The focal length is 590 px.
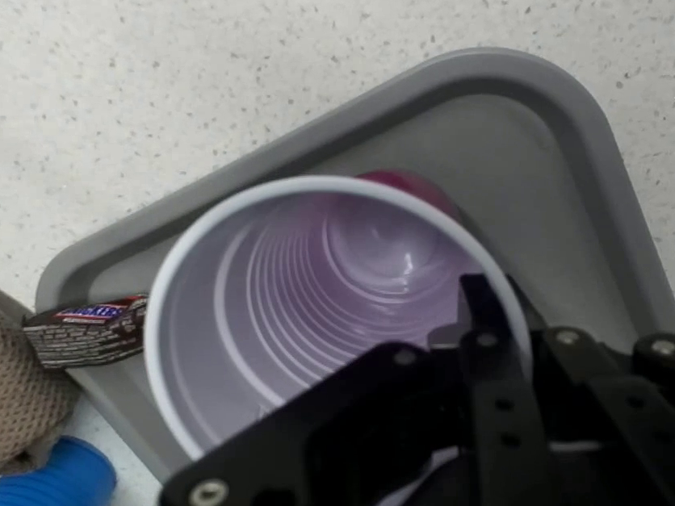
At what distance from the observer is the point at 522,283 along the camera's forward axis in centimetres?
27.9

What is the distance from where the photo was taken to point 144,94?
10.87 inches

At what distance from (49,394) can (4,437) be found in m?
0.027

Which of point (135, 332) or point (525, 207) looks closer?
point (525, 207)

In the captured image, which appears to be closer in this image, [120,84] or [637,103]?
[637,103]

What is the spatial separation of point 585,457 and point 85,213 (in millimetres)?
281

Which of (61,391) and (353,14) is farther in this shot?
(61,391)

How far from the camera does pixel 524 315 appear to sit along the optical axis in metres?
0.138

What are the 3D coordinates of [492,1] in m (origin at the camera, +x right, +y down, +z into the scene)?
(0.062, -0.100, 0.230)

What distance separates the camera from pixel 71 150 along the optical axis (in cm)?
29.6

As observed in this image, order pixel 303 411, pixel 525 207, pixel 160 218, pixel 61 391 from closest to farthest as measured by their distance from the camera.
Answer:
pixel 303 411 → pixel 525 207 → pixel 160 218 → pixel 61 391

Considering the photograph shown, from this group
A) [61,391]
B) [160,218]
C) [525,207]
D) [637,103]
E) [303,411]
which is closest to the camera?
[303,411]

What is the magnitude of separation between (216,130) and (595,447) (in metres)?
0.226

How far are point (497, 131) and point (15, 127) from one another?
228 millimetres

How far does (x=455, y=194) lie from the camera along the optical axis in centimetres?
26.6

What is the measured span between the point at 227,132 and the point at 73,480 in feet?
0.776

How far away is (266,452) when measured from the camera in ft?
0.308

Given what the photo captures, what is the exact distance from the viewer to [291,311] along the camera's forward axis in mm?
210

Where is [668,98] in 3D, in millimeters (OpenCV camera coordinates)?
(136, -64, 232)

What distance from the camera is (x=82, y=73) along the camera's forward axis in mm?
277

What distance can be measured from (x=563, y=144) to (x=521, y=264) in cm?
6.1

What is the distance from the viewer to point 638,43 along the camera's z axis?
22.6 cm

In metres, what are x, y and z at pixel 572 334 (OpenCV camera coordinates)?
(0.051, 0.018, 0.125)
